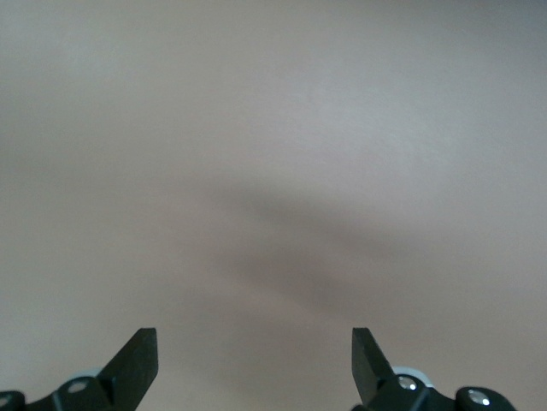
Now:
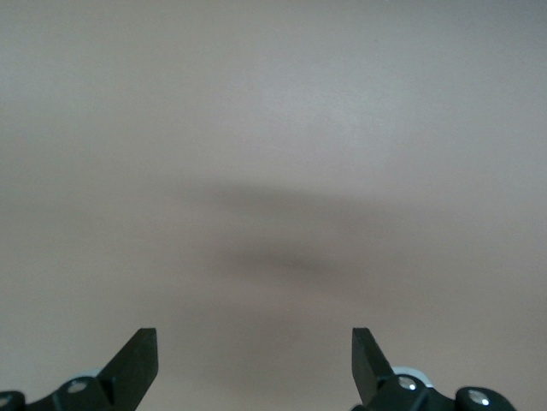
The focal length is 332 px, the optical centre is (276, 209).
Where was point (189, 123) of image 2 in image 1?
[242, 125]
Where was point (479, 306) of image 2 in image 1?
[509, 361]
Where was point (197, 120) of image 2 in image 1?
[251, 123]
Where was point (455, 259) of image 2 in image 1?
[492, 308]
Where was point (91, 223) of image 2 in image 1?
[128, 207]
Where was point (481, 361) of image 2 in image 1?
out of view
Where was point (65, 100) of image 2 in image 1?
[125, 84]
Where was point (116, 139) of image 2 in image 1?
[167, 129]
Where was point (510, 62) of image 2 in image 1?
out of view
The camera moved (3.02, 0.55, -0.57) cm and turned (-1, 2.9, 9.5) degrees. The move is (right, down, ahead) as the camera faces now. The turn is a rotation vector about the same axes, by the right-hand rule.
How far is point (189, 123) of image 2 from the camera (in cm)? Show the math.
In image 1: (242, 125)
Lens distortion: small
Without the rotation = (242, 125) rotated by (1, -2.9, -9.5) degrees = (211, 126)
Parallax in x = 211 - 189 = 22 px
Pixels from centre = 211 - 276 = -65 px
Depth = (focal length × move right - pixels from centre × move ahead) / parallax = (332 × 3.02 - (-65) × (-0.57)) / 22 = (1002.64 - 37.05) / 22 = 965.59 / 22 = 43.9 cm
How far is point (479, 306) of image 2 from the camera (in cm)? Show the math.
In image 1: (509, 361)
Lens distortion: small
Without the rotation = (509, 361) rotated by (1, -2.9, -9.5) degrees = (504, 312)
Parallax in x = 504 - 479 = 25 px
Pixels from centre = 504 - 276 = 228 px
Depth = (focal length × move right - pixels from centre × move ahead) / parallax = (332 × 3.02 - 228 × (-0.57)) / 25 = (1002.64 - (-129.96)) / 25 = 1132.6 / 25 = 45.3 cm
